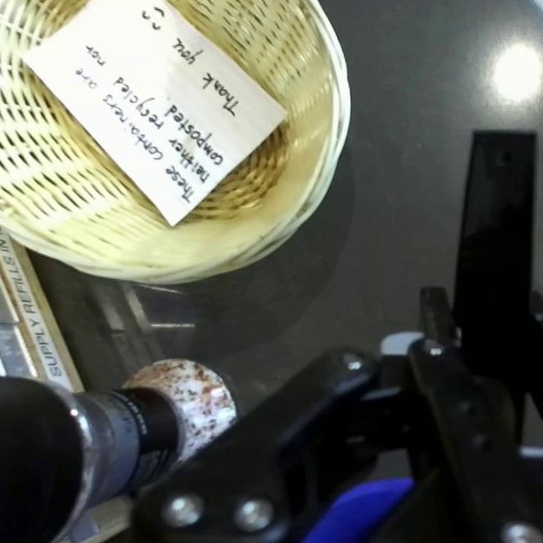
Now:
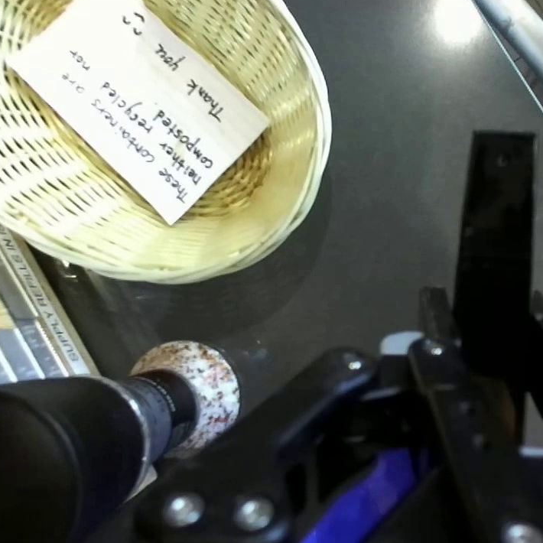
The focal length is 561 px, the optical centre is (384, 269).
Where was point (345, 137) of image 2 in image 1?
[371, 134]
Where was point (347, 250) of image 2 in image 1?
[370, 260]
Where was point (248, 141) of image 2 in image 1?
[262, 135]
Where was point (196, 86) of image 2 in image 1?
[212, 80]
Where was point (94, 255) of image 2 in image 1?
[78, 250]
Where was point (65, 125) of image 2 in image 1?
[75, 122]
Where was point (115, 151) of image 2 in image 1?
[123, 148]
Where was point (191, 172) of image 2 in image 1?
[199, 169]
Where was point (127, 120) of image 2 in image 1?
[138, 116]
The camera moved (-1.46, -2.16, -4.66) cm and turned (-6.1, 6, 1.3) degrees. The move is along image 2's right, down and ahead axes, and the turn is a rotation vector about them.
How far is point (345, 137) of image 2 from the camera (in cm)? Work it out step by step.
Same point in image 1: (371, 134)
Lens distortion: small
With the camera's turn undone = (371, 134) rotated by (6.1, -6, -1.3) degrees = (307, 68)
Shift in y = 68 - 137 = -69 px
Pixels from centre = 68 - 269 = -201 px
Depth = (focal length · move down - pixels from centre · move ahead) / shift = (561 · (-2.16) - (-201) · (-4.66)) / (-69) = (-1211.76 - 936.66) / (-69) = -2148.42 / (-69) = 31.1 cm
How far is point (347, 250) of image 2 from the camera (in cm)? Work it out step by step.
Same point in image 1: (370, 260)
Lens distortion: small
With the camera's turn undone = (370, 260) rotated by (6.1, -6, -1.3) degrees = (310, 201)
Shift in y = 201 - 250 = -49 px
Pixels from centre = 201 - 269 = -68 px
Depth = (focal length · move down - pixels from centre · move ahead) / shift = (561 · (-2.16) - (-68) · (-4.66)) / (-49) = (-1211.76 - 316.88) / (-49) = -1528.64 / (-49) = 31.2 cm
